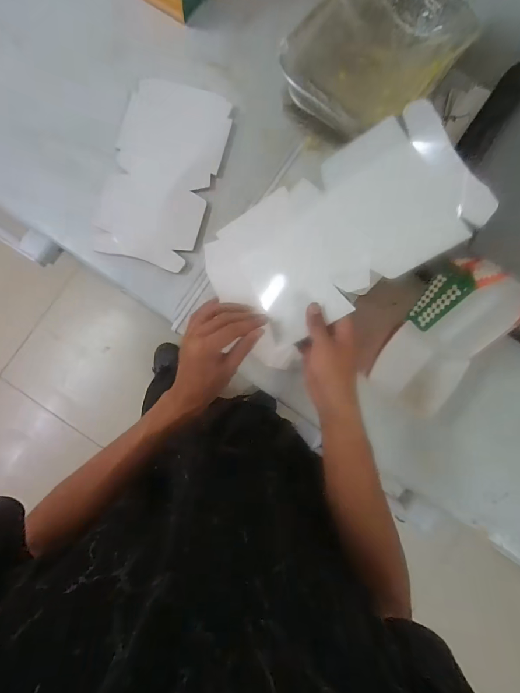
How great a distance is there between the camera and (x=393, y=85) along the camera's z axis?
537mm

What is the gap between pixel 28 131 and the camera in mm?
633

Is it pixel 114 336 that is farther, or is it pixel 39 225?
pixel 114 336

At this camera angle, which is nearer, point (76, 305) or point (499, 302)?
point (499, 302)

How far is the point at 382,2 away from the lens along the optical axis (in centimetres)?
55.8

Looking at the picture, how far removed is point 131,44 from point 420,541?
0.99 metres

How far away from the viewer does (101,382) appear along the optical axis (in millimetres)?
1544

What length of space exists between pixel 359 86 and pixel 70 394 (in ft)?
4.82

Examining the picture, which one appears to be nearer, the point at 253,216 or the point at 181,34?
the point at 253,216

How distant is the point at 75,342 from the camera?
4.939 ft

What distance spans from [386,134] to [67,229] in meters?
0.53

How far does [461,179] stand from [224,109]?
1.451 ft

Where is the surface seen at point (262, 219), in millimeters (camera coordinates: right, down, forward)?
(3, -169, 487)

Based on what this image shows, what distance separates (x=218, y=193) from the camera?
63.3cm

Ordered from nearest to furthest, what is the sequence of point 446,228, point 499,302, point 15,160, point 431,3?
1. point 446,228
2. point 499,302
3. point 431,3
4. point 15,160

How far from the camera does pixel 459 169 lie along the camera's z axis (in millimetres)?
381

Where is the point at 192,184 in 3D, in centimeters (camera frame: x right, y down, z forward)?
(-11.7, -27.9, 63.1)

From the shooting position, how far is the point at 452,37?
1.771ft

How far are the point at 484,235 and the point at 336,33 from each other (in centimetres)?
40.8

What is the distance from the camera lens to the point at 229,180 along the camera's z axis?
63.5cm

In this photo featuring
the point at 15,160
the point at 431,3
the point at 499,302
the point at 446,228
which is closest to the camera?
the point at 446,228

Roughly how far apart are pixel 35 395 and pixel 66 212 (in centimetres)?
113.9

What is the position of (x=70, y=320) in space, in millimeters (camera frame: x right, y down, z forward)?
(-769, -105, 1487)
